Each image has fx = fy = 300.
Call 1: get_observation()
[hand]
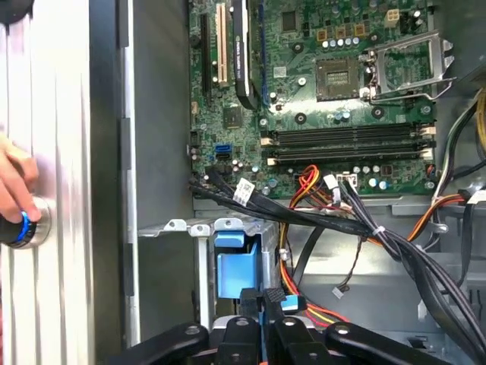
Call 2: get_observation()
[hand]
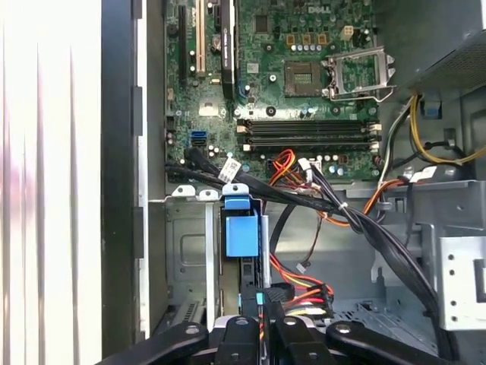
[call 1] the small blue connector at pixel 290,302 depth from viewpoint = 16.1 centimetres
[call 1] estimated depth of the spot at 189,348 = 9.9 centimetres
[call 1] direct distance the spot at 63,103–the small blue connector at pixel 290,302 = 38.7 centimetres
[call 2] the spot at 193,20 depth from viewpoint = 34.5 centimetres
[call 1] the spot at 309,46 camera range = 31.1 centimetres
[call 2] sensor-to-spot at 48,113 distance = 35.7 centimetres
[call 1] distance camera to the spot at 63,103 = 39.2 centimetres
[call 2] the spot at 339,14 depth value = 35.2 centimetres
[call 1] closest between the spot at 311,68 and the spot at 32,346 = the spot at 311,68
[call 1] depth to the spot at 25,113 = 40.5 centimetres
